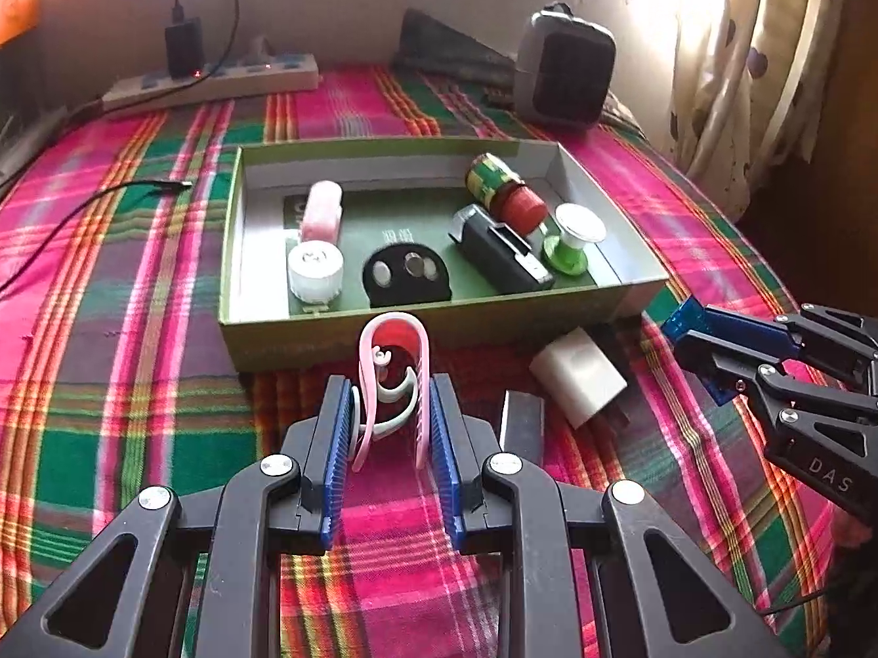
What camera-frame translation would place the white round cap at (314, 264) exactly where the pink clip at (321, 217) is (left/right, up/down, forward/back)? Use inches.
0.0 right, 1.0 up, 0.7 forward
Estimate the width of the white round cap at (314, 264): is it above 0.4 inches? Write 1 for yes and 0 for no.
1
